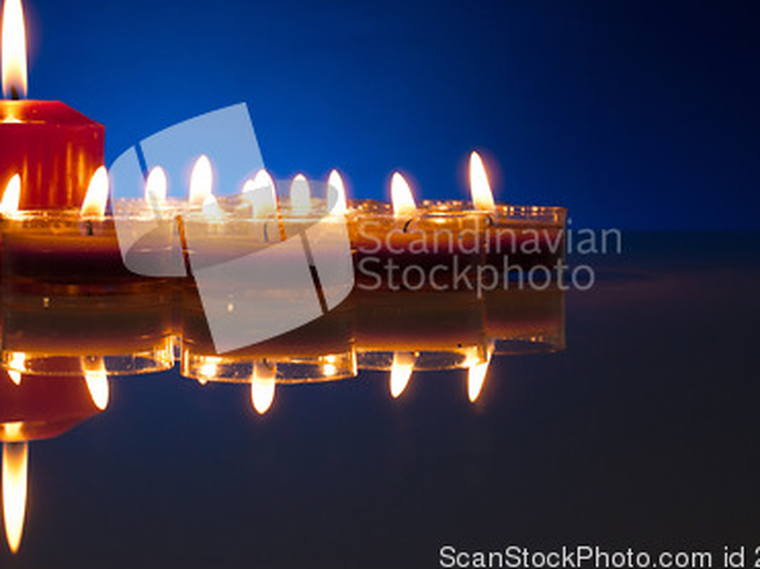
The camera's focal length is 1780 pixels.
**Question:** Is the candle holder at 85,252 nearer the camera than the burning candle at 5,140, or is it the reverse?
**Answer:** The closer one is the candle holder.

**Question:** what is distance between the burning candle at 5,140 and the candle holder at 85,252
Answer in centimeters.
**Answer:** roughly 9 centimeters

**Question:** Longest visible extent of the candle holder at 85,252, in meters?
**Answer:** I'd put the candle holder at 85,252 at 0.04 meters.

